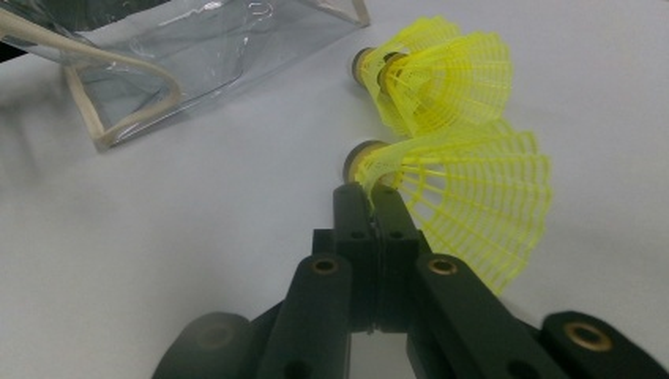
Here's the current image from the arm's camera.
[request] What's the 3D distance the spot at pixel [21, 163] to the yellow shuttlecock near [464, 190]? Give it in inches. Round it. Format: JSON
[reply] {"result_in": 12}
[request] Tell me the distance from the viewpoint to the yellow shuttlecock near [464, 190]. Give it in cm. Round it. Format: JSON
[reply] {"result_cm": 15}
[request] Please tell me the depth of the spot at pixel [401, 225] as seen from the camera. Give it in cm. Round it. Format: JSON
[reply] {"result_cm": 9}
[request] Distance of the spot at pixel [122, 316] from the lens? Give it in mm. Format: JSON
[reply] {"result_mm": 157}
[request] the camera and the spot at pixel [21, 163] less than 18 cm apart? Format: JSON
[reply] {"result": false}
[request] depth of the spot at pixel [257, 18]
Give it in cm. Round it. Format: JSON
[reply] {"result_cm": 36}
